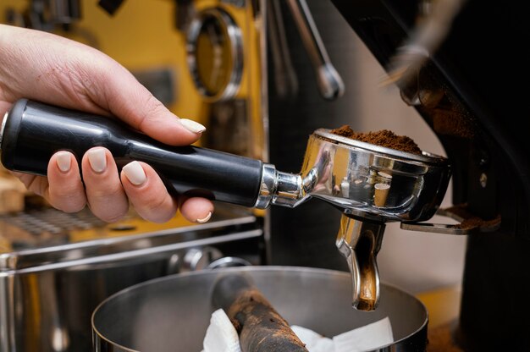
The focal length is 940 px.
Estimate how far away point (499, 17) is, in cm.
47.2
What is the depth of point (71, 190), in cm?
56.6
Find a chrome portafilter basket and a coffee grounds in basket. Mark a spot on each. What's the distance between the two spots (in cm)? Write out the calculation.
Chrome portafilter basket: at (362, 196), depth ≈ 51.0 cm
Coffee grounds in basket: at (381, 139), depth ≈ 51.4 cm
Gap in the image plane ≈ 3.3 cm
Depth gap = 51.4 - 51.0 = 0.4 cm
Distance = √(gap in the image plane² + depth gap²) = √(3.3² + 0.4²) = 3.3 cm
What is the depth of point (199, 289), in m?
0.64
